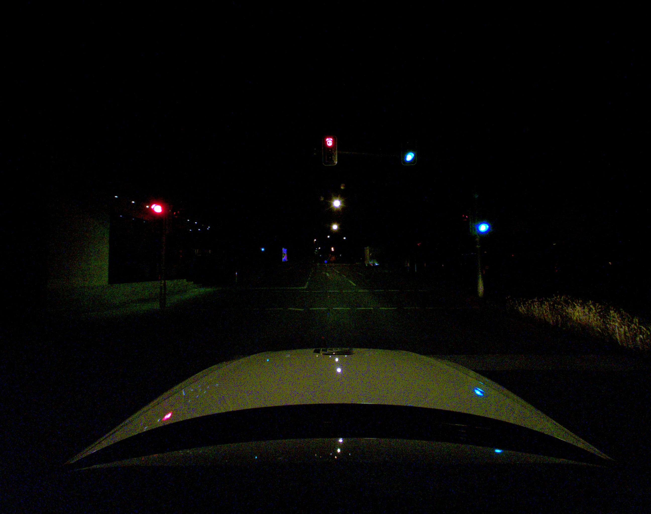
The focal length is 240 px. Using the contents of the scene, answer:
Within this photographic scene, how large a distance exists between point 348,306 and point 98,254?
7478 mm

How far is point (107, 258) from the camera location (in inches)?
288

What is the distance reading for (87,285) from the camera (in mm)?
6719

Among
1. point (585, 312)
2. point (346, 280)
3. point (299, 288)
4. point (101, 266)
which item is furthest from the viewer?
point (346, 280)

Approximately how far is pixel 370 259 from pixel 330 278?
46.7 ft

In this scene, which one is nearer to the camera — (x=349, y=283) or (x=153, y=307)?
(x=153, y=307)

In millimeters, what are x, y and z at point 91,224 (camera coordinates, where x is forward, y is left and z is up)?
(6860, 6711, 862)

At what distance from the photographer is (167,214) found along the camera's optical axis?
7.87m

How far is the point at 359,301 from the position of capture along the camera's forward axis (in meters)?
8.63

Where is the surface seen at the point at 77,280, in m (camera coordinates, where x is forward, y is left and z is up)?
(6.45, 6.69, -0.66)

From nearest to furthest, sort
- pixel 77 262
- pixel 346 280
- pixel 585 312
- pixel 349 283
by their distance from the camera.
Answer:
pixel 585 312 < pixel 77 262 < pixel 349 283 < pixel 346 280

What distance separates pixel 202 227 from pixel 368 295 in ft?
27.4

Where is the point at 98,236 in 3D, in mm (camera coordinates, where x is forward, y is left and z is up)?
(7073, 6713, 561)

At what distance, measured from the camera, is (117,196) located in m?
6.64

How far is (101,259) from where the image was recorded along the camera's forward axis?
7.13 m

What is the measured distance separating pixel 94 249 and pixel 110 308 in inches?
68.3

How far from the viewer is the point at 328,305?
7858 mm

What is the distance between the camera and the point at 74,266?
637 cm

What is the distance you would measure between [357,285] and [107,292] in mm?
10043

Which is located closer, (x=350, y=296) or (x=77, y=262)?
(x=77, y=262)

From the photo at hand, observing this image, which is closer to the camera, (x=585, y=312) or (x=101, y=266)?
(x=585, y=312)

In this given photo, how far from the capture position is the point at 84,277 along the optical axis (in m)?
6.62

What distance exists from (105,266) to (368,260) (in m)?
28.1
